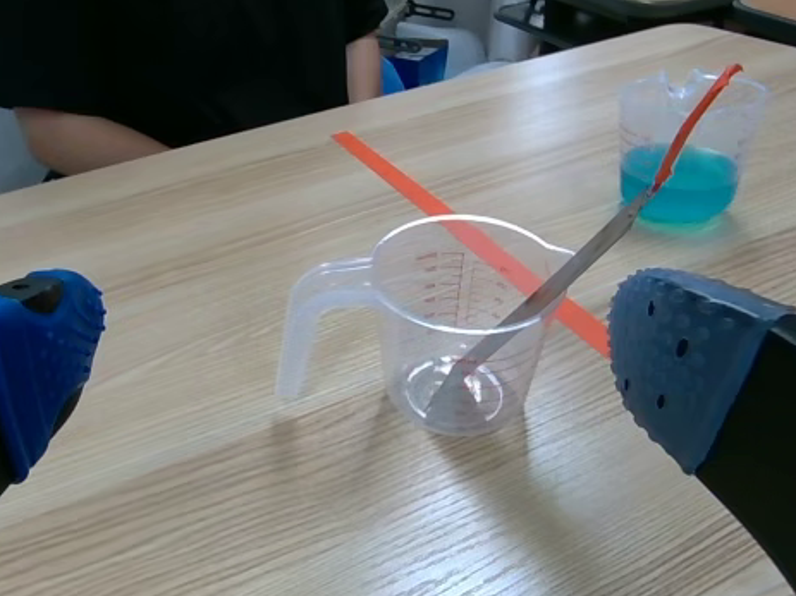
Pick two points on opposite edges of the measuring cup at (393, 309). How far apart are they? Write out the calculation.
Physical span ~ 11.8 cm
Opposite edges: (292, 288), (543, 342)
Span in the image = sqrt((543 - 292)**2 + (342 - 288)**2) = 257 px
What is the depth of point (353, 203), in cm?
55.8
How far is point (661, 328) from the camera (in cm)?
9.8
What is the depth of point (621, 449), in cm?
33.1
